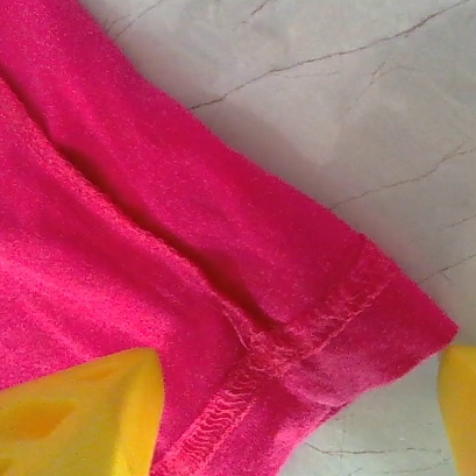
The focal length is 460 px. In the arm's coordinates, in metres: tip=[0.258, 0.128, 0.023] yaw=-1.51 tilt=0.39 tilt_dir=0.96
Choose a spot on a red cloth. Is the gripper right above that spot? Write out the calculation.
Red cloth: at (96, 228)
Where the gripper would land: (309, 351)
Error right in the picture ≈ -0.053 m
Error up in the picture ≈ 0.024 m
Picture right, in the arm's axes = (cos(yaw), sin(yaw)) = (cos(-1.51), sin(-1.51)) = (0.061, -0.998)
Picture up, in the arm's axes = (-sin(yaw), cos(yaw)) = (0.998, 0.061)
Move = error right * picture right + error up * picture up = -0.053 * (0.061, -0.998) + 0.024 * (0.998, 0.061) = (0.021, 0.054) m
Target = tip + move = (0.258, 0.128) + (0.021, 0.054) = (0.279, 0.182) m
Length of the move = sqrt(0.021^2 + 0.054^2) = 0.058 m
Lined up (within 0.02 m)? 0.058 >= 0.02, so no
